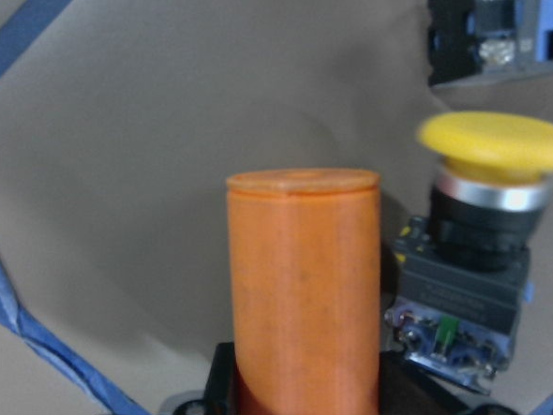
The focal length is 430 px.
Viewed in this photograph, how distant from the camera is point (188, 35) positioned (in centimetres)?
15.3

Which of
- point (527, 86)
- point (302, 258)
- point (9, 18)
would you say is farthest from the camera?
point (527, 86)

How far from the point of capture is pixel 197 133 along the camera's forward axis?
0.16 meters

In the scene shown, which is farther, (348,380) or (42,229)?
(42,229)

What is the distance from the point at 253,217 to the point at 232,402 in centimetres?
5.3

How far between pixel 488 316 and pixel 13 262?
16.5cm

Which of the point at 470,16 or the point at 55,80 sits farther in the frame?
the point at 55,80

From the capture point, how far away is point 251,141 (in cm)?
16.2

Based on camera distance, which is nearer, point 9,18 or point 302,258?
point 302,258

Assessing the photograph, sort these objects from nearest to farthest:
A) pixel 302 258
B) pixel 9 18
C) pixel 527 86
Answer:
1. pixel 302 258
2. pixel 9 18
3. pixel 527 86

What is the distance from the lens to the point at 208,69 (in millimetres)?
156

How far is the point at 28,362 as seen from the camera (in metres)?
0.17

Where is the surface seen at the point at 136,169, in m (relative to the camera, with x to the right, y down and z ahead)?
(-0.051, -0.014, 0.160)

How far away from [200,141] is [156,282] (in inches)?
2.22

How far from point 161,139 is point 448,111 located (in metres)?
0.11

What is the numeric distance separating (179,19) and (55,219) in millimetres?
85

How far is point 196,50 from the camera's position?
15.5cm

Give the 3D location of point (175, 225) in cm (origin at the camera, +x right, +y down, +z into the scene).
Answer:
(-3.8, 0.7, 16.4)

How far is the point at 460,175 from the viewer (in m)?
0.13

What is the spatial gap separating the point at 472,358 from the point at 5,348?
0.17 metres

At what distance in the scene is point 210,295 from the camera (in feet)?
0.56

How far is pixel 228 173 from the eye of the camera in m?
0.16

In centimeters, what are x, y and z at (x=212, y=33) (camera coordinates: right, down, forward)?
(-2.3, -6.2, 15.4)
